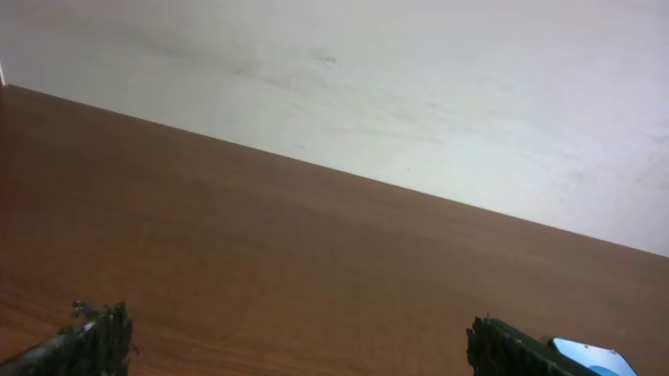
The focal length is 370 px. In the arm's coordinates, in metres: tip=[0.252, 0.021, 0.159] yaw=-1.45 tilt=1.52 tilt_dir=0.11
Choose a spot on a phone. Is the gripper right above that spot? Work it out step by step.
Phone: at (602, 360)
Going straight down, the gripper lands: below the picture
Offset right in the picture ≈ 0.336 m
Offset up in the picture ≈ 0.172 m
Picture right, in the arm's axes = (cos(yaw), sin(yaw)) = (cos(-1.45), sin(-1.45)) = (0.121, -0.993)
Picture up, in the arm's axes = (-sin(yaw), cos(yaw)) = (0.993, 0.121)
Move = offset right × picture right + offset up × picture up = 0.336 × (0.121, -0.993) + 0.172 × (0.993, 0.121) = (0.211, -0.313) m
Target = tip + move = (0.252, 0.021) + (0.211, -0.313) = (0.463, -0.292) m
Length of the move = √(0.211² + (-0.313)²) = 0.377 m
Lined up (within 0.02 m)? 0.377 ≥ 0.02, so no
